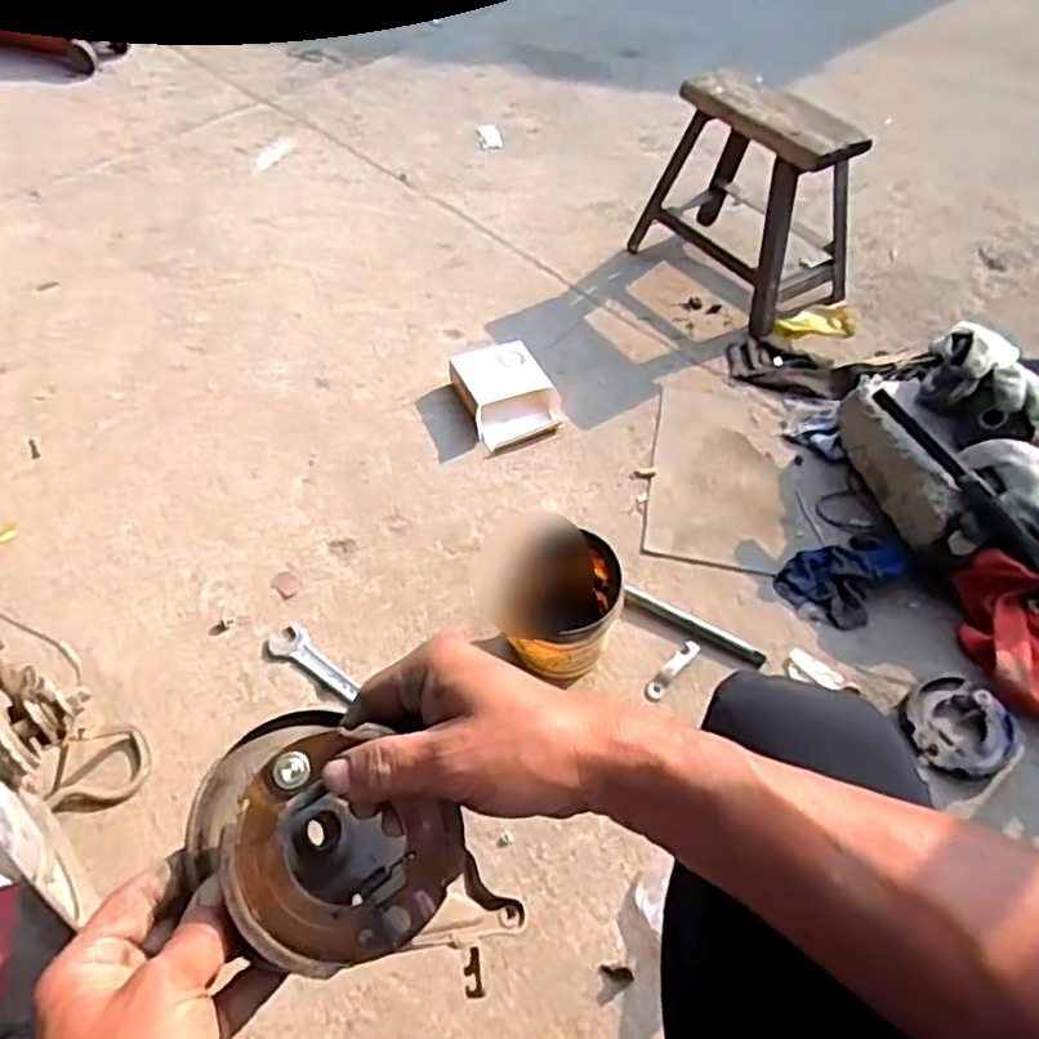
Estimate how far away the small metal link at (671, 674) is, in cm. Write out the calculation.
Endpoints: (694, 642), (646, 699)
Actual span ≈ 7.7 cm
Span in the image = √((694 − 646)² + (699 − 642)²) = 75 px
Focal length ≈ 790 px
Depth = focal length × actual span / span in the image = 790 × 7.7 / 75 = 81.1 cm
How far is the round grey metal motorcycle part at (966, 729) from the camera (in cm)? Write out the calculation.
Endpoints: (916, 686), (1001, 771)
Actual span ≈ 11.7 cm
Span in the image = √((1001 − 916)² + (771 − 686)²) = 120 px
Depth = focal length × actual span / span in the image = 790 × 11.7 / 120 = 77.0 cm
